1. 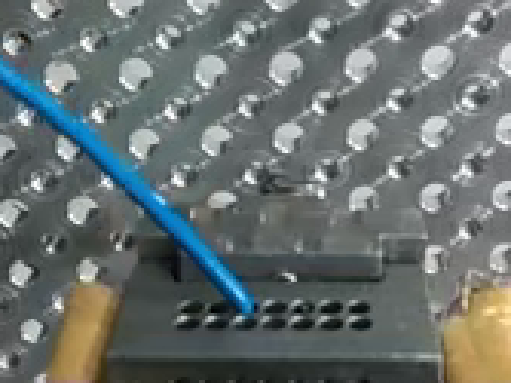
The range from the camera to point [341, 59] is 0.253 meters.
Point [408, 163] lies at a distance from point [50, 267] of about 0.113 meters.
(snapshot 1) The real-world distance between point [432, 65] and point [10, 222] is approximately 0.132 meters.
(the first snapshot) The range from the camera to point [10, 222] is 0.279 meters.
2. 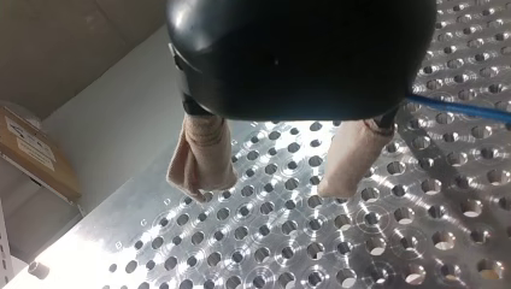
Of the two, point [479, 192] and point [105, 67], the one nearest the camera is point [479, 192].
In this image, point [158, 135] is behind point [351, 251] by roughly 1.355 meters.
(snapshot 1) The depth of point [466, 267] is 0.278 meters.
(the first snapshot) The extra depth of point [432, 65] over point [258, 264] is 0.121 meters.
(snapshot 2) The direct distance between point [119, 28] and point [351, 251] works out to 2.261 meters.
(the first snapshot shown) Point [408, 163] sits 0.266 meters from the camera.
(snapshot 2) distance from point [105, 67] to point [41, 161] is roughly 0.987 meters
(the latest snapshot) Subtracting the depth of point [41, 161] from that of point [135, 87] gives 0.551 meters.
